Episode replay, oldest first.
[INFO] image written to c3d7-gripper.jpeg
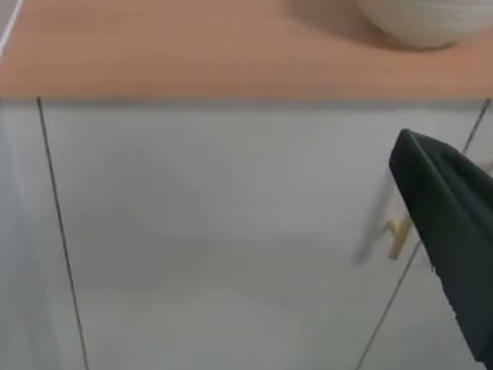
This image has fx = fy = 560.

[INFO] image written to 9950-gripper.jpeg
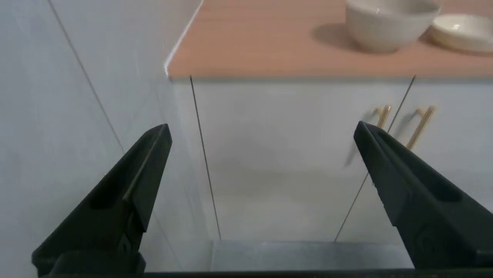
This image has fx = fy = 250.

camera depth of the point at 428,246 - 7.9 cm
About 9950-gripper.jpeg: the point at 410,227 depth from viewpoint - 8.8 cm
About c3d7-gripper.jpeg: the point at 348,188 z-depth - 47.8 cm
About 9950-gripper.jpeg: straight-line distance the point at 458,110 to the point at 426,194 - 42.9 cm
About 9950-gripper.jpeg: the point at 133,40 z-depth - 30.0 cm
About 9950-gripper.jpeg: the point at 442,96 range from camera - 38.1 cm
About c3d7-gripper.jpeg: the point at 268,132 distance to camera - 43.0 cm
